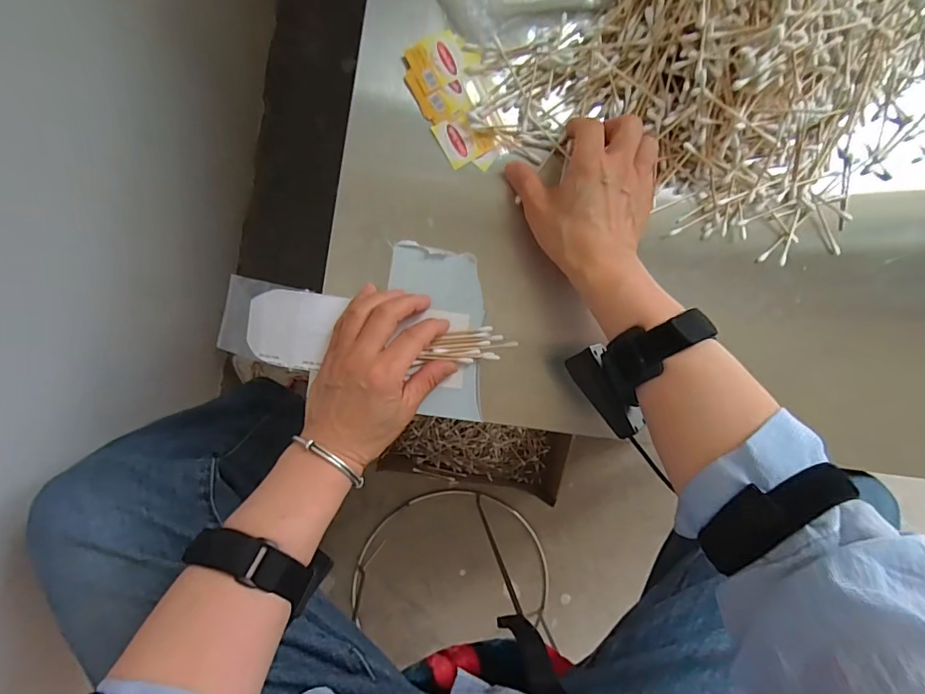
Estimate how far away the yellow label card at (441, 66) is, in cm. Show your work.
Endpoints: (423, 92), (479, 55)
Physical span ≈ 5.6 cm
Apparent span = √((479 − 423)² + (92 − 55)²) = 67 px
Focal length ≈ 480 px
Depth = focal length × physical span ÷ apparent span = 480 × 5.6 ÷ 67 = 40.1 cm
